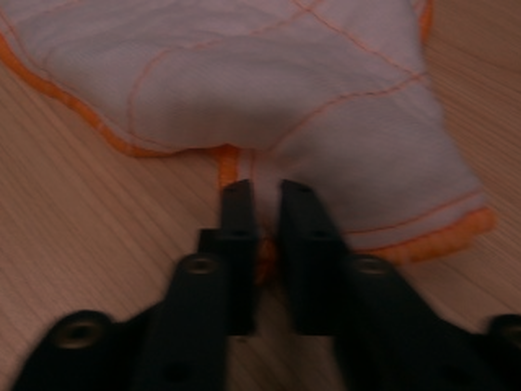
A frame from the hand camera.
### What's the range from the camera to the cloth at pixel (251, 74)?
Around 95mm

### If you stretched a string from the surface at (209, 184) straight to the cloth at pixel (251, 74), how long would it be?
Around 37mm

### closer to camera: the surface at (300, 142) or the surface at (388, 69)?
The surface at (300, 142)

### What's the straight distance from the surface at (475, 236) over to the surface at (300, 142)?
Around 69mm

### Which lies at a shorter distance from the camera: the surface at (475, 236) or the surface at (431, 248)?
The surface at (431, 248)

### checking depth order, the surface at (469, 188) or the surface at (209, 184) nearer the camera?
The surface at (469, 188)

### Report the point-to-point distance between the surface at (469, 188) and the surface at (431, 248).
Around 17mm

